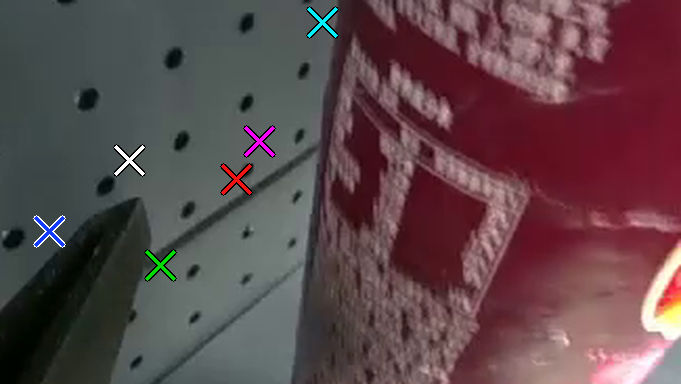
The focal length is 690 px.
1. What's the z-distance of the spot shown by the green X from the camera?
0.202 m
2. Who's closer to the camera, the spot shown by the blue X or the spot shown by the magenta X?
the spot shown by the blue X
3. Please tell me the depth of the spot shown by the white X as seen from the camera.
0.175 m
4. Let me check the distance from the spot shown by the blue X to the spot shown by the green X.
0.043 m
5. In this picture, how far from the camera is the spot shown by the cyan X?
0.211 m
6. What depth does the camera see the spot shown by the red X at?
0.215 m
